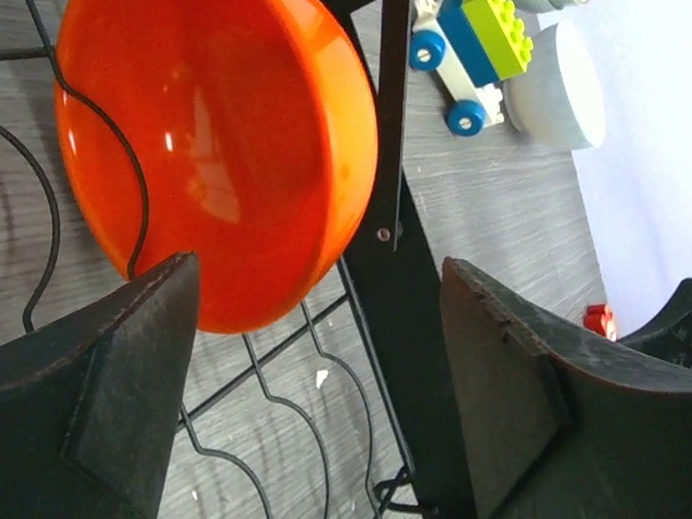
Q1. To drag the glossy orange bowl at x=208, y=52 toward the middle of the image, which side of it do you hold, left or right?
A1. right

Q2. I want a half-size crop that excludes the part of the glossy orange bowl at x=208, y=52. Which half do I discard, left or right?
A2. left

